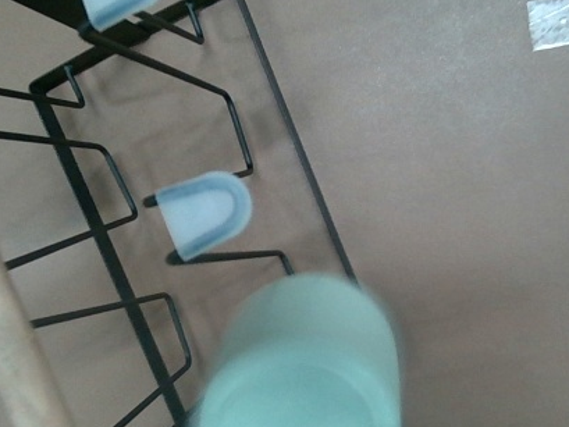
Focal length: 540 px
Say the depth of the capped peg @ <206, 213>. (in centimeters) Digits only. 15.1
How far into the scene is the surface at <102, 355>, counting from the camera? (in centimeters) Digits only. 33.6
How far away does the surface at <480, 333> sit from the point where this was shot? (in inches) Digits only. 11.1
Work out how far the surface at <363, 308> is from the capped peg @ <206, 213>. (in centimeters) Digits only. 13.1
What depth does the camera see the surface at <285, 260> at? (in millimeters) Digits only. 301
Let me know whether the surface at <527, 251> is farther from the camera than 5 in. yep
